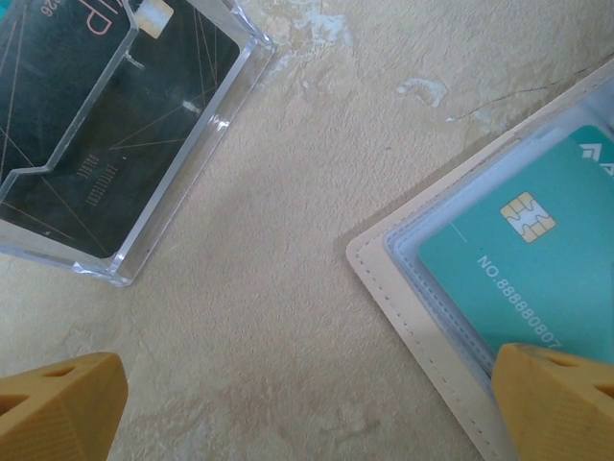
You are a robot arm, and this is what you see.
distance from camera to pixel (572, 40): 11.0 centimetres
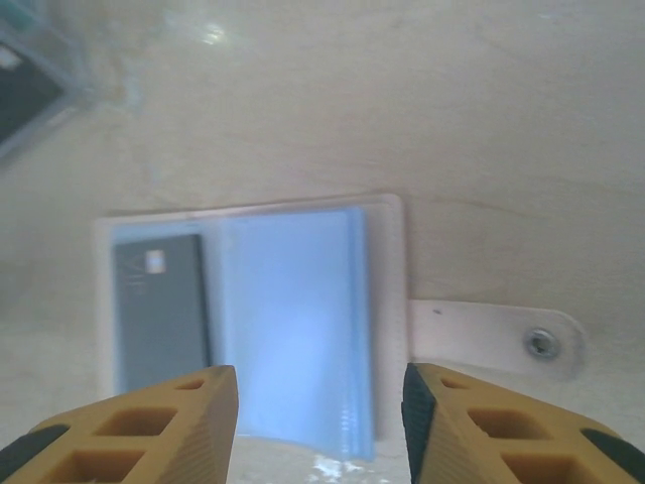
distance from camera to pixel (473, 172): 14.6 centimetres
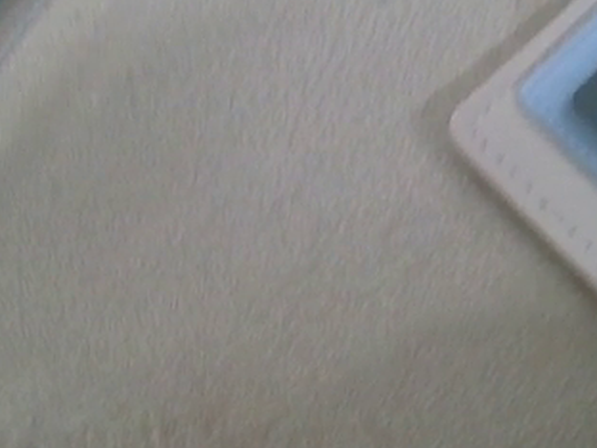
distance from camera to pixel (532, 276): 11.9 centimetres
